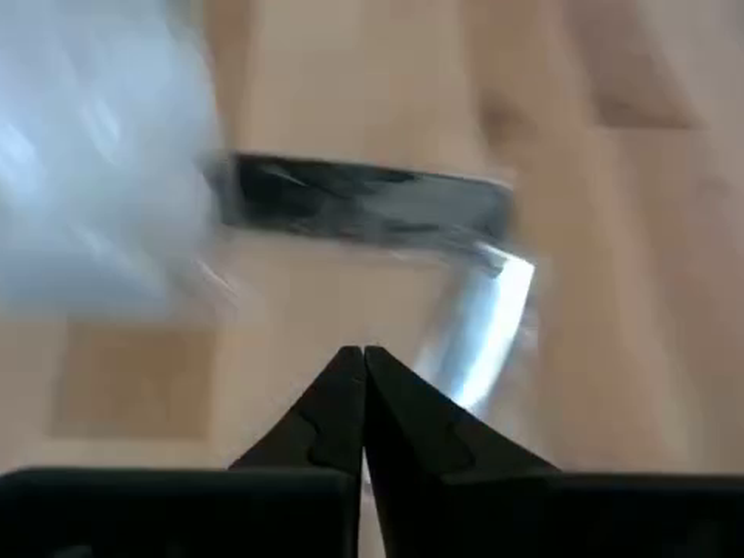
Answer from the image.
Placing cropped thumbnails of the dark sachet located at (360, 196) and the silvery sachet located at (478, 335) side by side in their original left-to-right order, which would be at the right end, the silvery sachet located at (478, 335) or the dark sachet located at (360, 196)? the silvery sachet
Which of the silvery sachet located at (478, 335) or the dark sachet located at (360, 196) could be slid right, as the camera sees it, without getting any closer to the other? the silvery sachet
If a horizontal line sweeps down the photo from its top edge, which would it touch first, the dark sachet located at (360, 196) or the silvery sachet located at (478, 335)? the dark sachet
